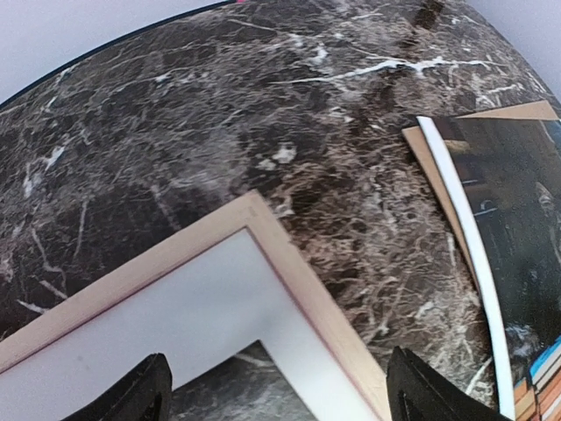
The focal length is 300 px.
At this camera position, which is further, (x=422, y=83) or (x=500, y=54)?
(x=500, y=54)

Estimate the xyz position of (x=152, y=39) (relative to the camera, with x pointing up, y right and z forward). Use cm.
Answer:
(14.6, -10.2, 21.3)

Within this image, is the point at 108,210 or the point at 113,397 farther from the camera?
the point at 108,210

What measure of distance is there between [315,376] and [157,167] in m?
0.150

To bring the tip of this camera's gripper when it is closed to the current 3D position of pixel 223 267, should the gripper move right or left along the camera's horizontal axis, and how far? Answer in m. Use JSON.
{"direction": "left", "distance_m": 0.029}

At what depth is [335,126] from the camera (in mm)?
199

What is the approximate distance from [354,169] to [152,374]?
0.533 ft

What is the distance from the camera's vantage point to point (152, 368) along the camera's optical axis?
0.262ft

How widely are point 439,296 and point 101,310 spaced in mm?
201

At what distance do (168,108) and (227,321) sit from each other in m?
0.142

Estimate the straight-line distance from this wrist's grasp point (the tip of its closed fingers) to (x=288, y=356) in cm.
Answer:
5.6

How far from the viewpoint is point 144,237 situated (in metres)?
0.158

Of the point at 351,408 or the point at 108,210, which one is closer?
the point at 351,408

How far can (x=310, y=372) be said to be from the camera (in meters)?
0.143

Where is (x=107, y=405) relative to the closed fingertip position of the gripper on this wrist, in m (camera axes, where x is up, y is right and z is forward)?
(0.005, -0.044, -0.035)

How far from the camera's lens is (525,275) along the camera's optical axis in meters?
0.175

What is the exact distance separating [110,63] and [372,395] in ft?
0.971

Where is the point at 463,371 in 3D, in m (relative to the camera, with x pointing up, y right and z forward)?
(-0.104, 0.125, 0.150)

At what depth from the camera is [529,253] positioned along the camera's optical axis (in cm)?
18.2

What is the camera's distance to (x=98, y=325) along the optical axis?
0.445 ft

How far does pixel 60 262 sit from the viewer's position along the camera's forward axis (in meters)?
0.145

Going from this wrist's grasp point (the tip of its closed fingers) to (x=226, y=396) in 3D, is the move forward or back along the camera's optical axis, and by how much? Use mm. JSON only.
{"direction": "forward", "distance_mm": 42}

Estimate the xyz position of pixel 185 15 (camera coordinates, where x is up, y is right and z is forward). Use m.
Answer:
(0.185, -0.083, 0.234)

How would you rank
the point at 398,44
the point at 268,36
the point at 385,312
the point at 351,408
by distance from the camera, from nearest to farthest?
the point at 351,408 → the point at 385,312 → the point at 268,36 → the point at 398,44

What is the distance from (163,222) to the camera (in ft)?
0.533

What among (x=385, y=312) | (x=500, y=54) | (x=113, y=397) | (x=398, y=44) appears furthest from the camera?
(x=500, y=54)

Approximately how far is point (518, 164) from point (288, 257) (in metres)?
0.235
